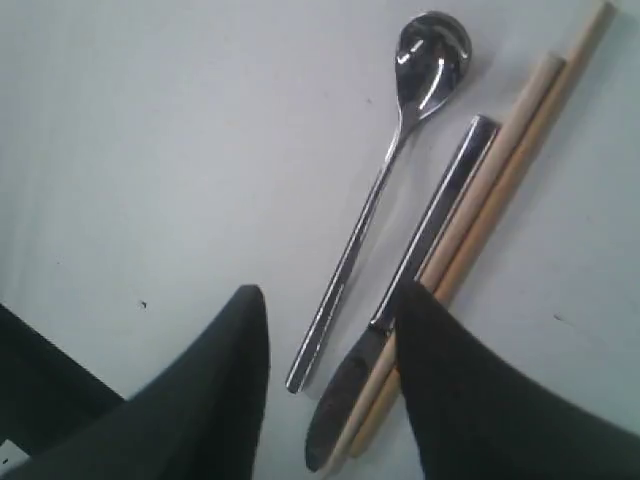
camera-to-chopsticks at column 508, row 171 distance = 0.21m
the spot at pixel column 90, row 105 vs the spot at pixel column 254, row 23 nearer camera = the spot at pixel column 254, row 23
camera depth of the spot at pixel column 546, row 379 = 0.23m
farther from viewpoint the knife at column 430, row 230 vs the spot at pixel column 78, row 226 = the spot at pixel column 78, row 226
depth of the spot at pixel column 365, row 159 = 0.24m
